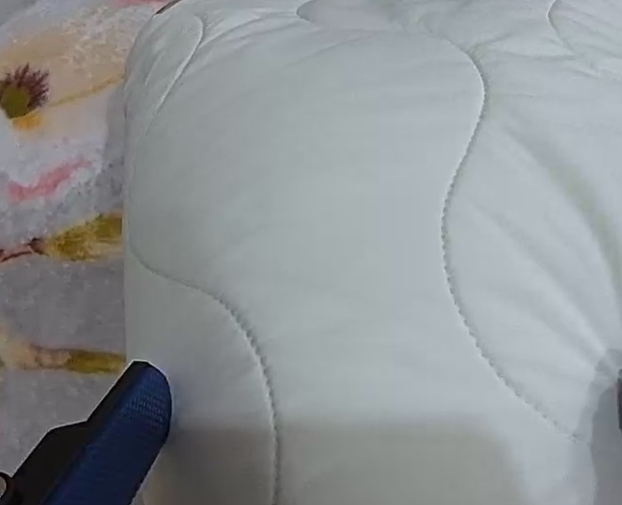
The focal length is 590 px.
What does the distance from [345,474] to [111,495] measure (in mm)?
42

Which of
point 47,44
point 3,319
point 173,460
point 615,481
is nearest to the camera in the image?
point 615,481

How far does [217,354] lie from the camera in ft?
0.41

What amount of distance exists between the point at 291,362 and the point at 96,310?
134 millimetres

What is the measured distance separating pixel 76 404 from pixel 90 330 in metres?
0.03

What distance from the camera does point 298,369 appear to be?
0.12 m

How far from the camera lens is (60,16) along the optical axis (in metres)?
0.31

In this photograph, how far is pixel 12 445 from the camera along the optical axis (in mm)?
184

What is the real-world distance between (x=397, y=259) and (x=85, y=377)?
0.14 m

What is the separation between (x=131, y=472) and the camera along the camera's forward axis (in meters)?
0.10

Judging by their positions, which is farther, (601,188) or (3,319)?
(3,319)

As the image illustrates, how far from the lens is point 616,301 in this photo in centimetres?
11.6

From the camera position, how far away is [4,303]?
0.736ft

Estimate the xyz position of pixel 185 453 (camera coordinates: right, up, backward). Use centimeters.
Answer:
(-2.8, -4.4, -12.3)

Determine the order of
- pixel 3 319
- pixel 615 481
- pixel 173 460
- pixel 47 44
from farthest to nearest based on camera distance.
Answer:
pixel 47 44 → pixel 3 319 → pixel 173 460 → pixel 615 481

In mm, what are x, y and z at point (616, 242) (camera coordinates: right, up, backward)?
(69, 1, -121)

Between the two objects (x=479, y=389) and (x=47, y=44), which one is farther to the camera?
(x=47, y=44)

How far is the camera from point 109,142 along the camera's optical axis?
0.27 m

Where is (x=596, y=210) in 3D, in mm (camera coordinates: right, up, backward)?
(66, 9, -125)

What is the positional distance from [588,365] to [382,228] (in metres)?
0.05

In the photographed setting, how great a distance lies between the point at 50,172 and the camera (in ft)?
0.87

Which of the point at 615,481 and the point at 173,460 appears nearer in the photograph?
the point at 615,481

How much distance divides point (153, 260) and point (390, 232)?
6.3cm
